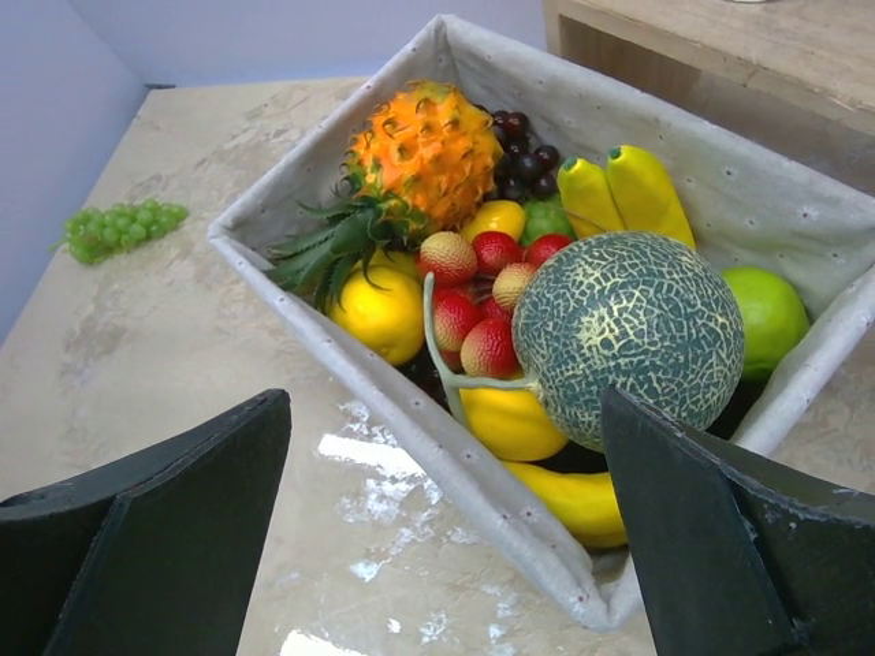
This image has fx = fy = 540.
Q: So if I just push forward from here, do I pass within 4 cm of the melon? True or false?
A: false
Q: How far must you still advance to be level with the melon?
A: around 8.0 cm
